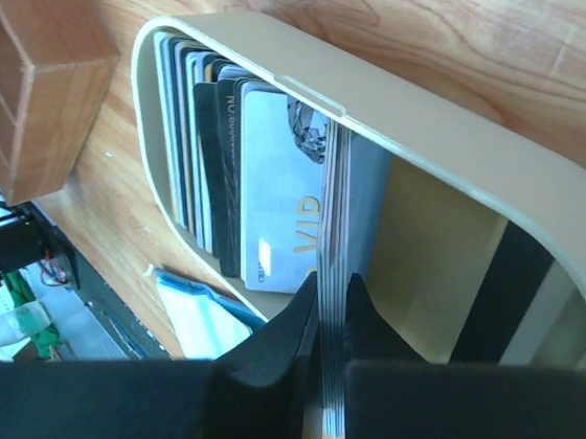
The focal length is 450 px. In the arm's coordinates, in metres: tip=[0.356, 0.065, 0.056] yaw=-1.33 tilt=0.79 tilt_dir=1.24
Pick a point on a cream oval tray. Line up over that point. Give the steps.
Cream oval tray: pixel (480, 179)
Going straight down, the gripper lands at: (374, 258)
Gap right in the image ≈ 0.048 m
Gap up in the image ≈ 0.050 m
Image right, in the arm's axes = (cos(yaw), sin(yaw)) = (cos(-1.33), sin(-1.33)) = (0.238, -0.971)
Image up, in the arm's axes = (-sin(yaw), cos(yaw)) = (0.971, 0.238)
Move = gap right · image right + gap up · image up = 0.048 · (0.238, -0.971) + 0.050 · (0.971, 0.238) = (0.060, -0.035) m
Target = tip + move = (0.356, 0.065) + (0.060, -0.035) = (0.416, 0.030) m
Length of the move = √(0.060² + (-0.035)²) = 0.069 m
Already lined up (within 0.02 m)? 0.069 ≥ 0.02, so no
